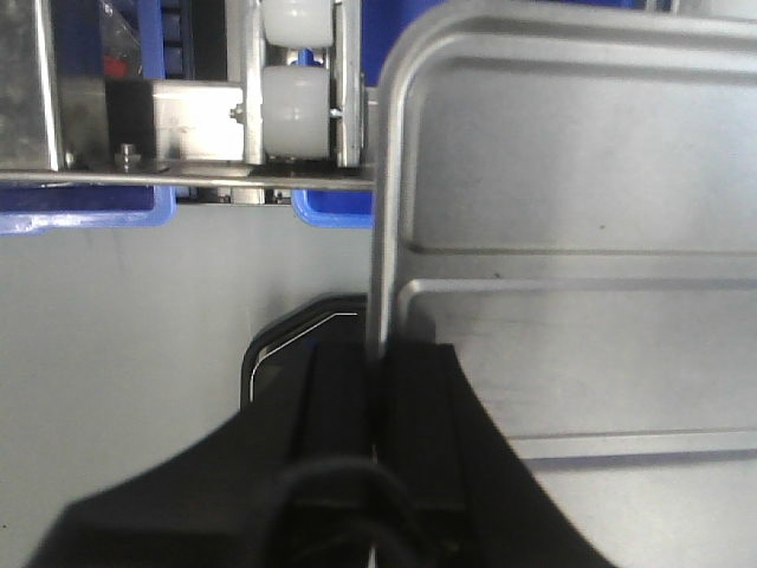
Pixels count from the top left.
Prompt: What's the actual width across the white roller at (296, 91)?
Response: 2.4 centimeters.

